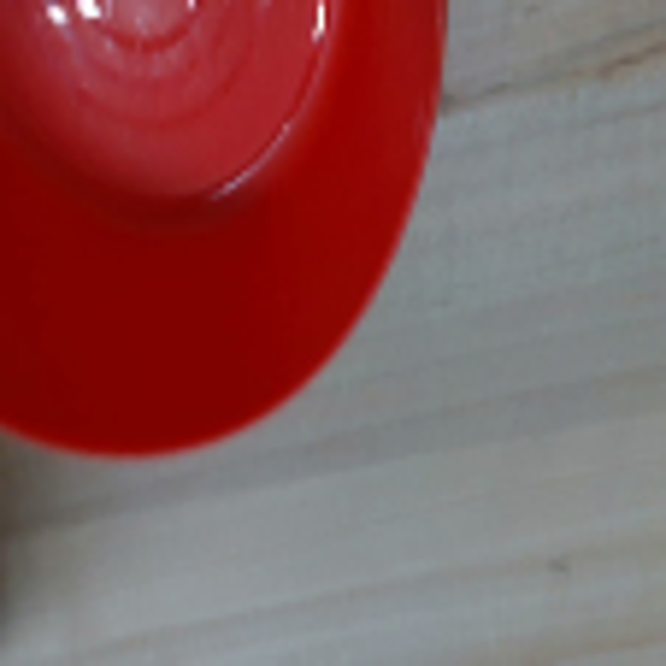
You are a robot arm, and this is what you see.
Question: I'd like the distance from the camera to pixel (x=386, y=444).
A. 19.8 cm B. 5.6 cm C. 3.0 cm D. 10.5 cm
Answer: A.

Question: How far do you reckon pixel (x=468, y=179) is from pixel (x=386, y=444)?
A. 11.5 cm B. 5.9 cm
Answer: B.

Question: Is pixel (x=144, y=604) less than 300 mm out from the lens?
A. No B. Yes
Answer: B.

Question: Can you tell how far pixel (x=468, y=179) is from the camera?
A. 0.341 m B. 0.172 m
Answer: B.

